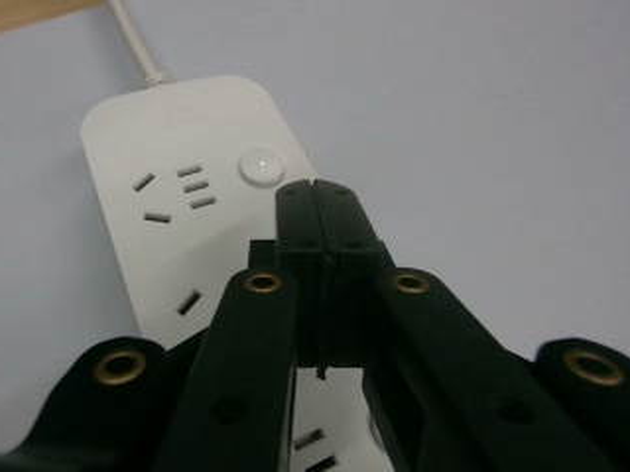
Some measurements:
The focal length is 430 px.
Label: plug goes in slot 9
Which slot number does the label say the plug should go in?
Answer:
Slot 9
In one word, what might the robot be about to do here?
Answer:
Pressing
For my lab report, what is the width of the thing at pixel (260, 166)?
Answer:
14 millimetres.
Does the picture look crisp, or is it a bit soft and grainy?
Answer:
A bit soft and grainy
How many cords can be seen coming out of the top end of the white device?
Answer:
There is one cord.
